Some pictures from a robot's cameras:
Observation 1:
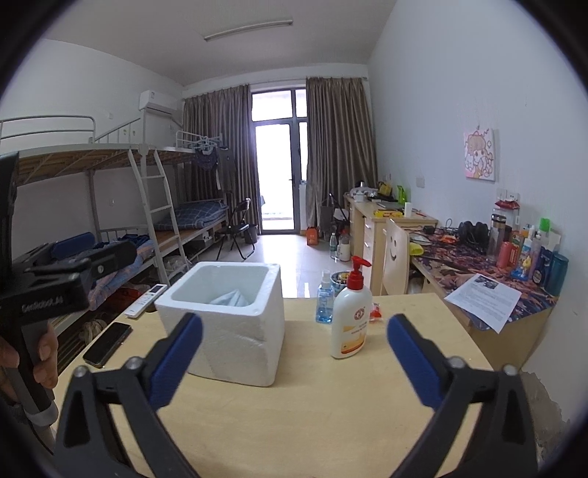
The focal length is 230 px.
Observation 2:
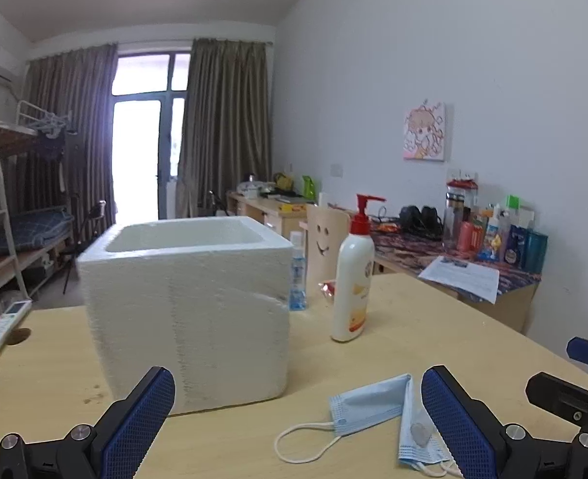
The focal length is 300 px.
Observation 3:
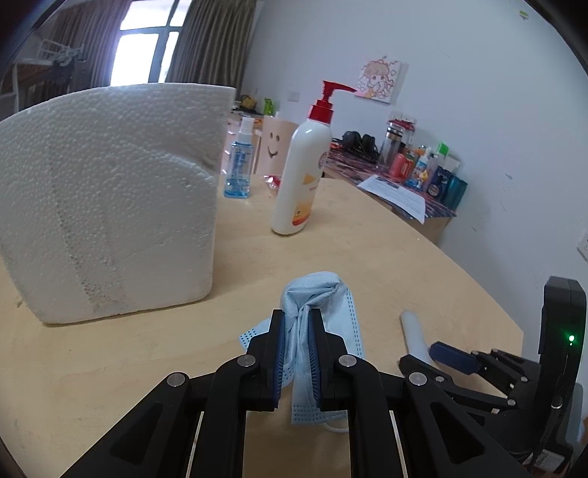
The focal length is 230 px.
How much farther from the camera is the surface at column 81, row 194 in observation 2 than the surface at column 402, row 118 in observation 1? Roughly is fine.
36 inches.

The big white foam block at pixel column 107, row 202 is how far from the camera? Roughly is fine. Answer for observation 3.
Around 4 inches.

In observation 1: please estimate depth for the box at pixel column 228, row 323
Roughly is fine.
Around 11 inches.

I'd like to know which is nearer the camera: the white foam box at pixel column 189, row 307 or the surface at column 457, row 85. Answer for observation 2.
The white foam box at pixel column 189, row 307.

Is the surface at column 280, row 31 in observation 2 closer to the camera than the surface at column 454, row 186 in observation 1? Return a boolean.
False

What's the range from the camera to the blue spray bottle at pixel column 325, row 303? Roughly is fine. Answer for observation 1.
Around 19 inches.

